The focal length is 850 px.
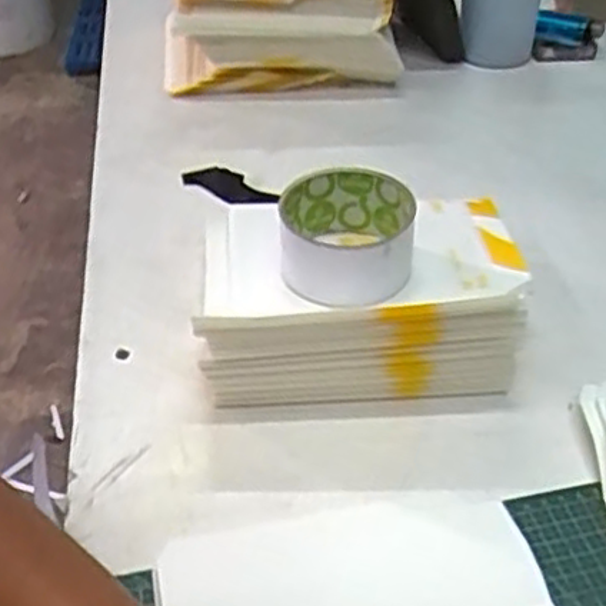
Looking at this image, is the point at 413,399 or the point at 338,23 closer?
the point at 413,399

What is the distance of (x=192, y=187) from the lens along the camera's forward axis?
0.71 m

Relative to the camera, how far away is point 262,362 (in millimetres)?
466

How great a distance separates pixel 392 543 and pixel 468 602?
0.05 meters

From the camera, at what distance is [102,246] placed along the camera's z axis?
640 mm

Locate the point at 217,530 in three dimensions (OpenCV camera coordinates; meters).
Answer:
(-0.042, 0.113, 0.419)

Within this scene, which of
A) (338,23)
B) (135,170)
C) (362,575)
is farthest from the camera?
(338,23)

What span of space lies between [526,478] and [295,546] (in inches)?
5.25

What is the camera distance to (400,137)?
0.79m

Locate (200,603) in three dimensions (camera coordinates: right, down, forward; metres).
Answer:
(-0.047, 0.137, 0.383)

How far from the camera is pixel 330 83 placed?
86.2 cm

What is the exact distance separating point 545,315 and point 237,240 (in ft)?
0.71

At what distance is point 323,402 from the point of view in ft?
1.62

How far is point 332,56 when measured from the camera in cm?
84.5

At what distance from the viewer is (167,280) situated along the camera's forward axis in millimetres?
597

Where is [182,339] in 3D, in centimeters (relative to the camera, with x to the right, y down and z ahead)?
(-7.6, 2.3, 54.0)

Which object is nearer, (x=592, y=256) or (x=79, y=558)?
(x=79, y=558)

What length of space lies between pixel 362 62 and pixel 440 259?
0.34 meters

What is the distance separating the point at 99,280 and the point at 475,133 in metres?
0.37

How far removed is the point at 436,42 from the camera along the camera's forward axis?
1.01 metres

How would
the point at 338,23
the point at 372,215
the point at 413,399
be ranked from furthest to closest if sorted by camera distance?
the point at 338,23, the point at 372,215, the point at 413,399

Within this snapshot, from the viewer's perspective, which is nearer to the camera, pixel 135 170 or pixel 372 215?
pixel 372 215

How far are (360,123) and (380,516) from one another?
49.1 cm
